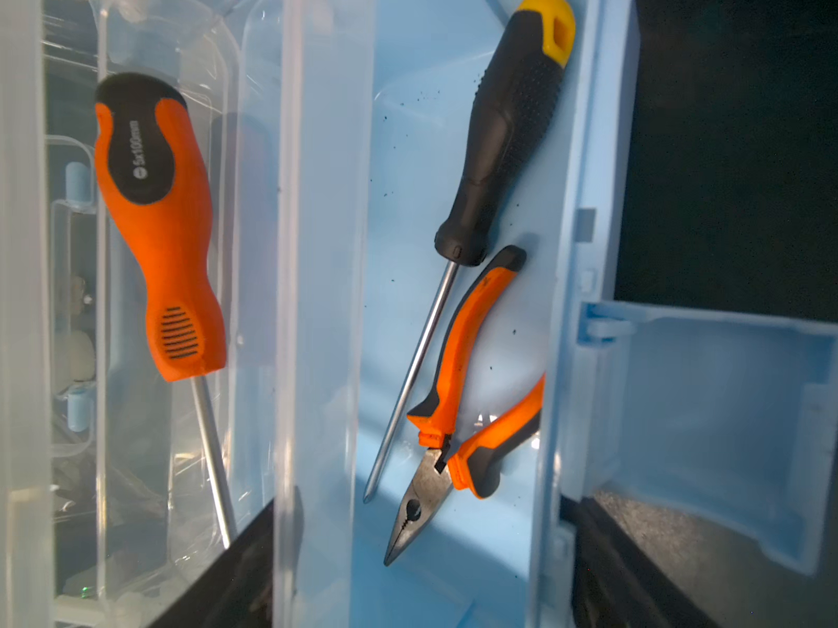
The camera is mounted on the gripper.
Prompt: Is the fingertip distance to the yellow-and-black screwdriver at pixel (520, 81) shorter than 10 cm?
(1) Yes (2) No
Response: 2

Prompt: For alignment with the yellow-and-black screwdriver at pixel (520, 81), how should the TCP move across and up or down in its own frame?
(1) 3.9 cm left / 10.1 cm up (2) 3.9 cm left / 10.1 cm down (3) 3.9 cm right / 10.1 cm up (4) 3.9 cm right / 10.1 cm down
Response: 3

